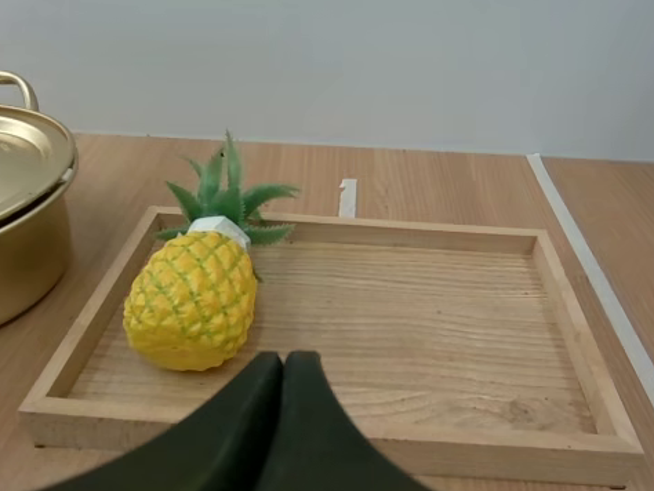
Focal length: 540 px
camera proximity the point at [209, 11] vs the point at [293, 317]: the point at [293, 317]
depth at the point at [189, 214]: 29.6 centimetres
the point at [141, 15] z distance from camera: 42.8 centimetres
extra camera distance the point at [167, 137] compared to the point at [174, 385]: 23.3 centimetres
camera-to-point at [475, 120] distance: 46.0 centimetres
straight-line distance the point at [167, 137] to the point at [189, 214]: 22.5 centimetres
